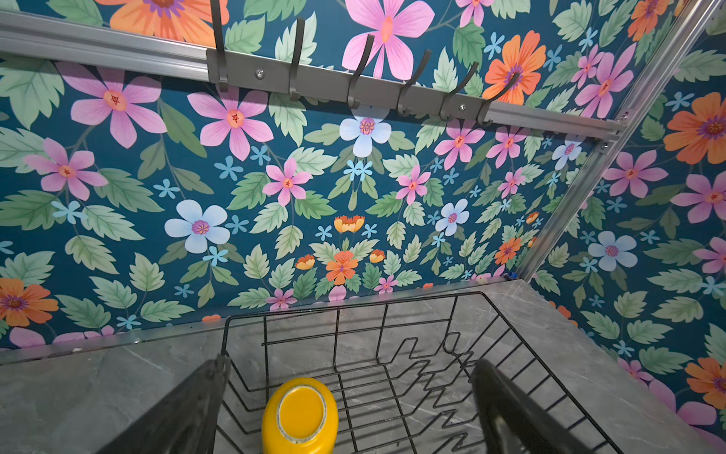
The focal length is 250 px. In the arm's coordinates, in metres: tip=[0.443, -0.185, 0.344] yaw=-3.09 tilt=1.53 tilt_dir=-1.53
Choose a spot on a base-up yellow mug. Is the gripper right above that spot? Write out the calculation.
Base-up yellow mug: at (301, 410)
Spot straight below the gripper: below the picture
Error right in the picture ≈ -0.012 m
Error up in the picture ≈ 0.090 m
Picture right, in the arm's axes = (cos(yaw), sin(yaw)) = (cos(-3.09), sin(-3.09)) = (-0.999, -0.052)
Picture up, in the arm's axes = (-sin(yaw), cos(yaw)) = (0.052, -0.999)
Move = error right × picture right + error up × picture up = -0.012 × (-0.999, -0.052) + 0.090 × (0.052, -0.999) = (0.017, -0.089) m
Target = tip + move = (0.443, -0.185) + (0.017, -0.089) = (0.460, -0.274) m
Length of the move = √(0.017² + (-0.089)²) = 0.091 m
Lined up (within 0.02 m)? 0.091 ≥ 0.02, so no
